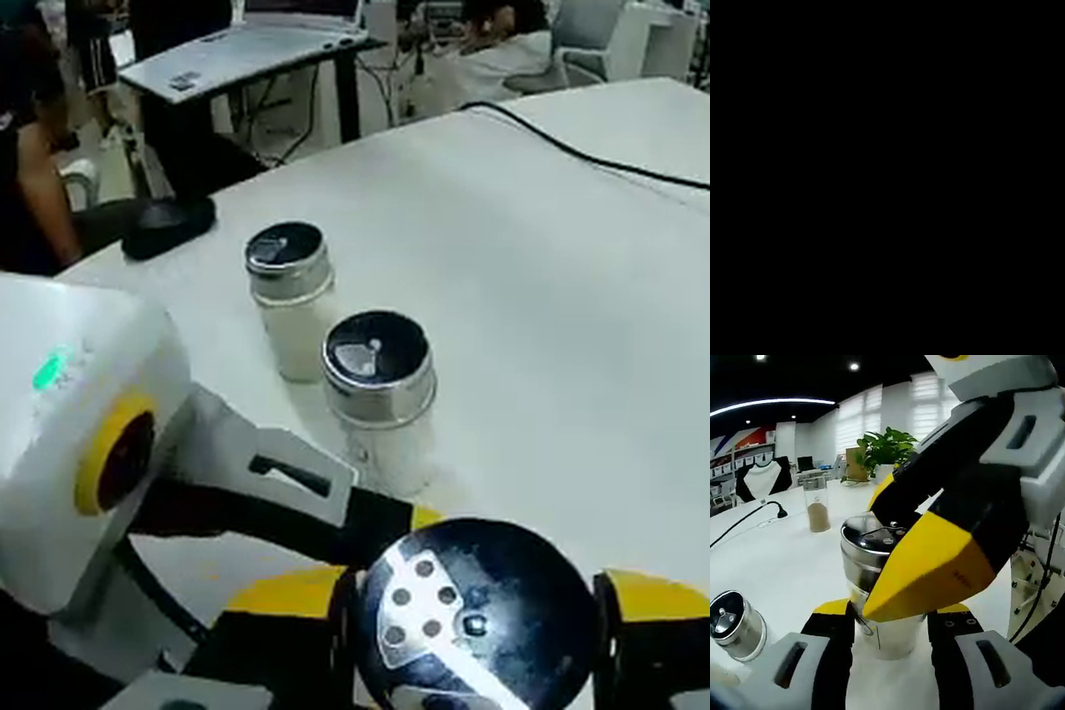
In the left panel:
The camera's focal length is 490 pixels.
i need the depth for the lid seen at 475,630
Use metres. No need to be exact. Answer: ~0.09m
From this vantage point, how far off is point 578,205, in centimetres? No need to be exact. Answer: ~42cm
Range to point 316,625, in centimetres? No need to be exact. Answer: ~8cm
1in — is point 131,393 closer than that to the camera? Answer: no
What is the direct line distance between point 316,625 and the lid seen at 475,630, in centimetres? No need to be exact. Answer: ~4cm
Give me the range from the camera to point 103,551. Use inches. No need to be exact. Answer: ~4in
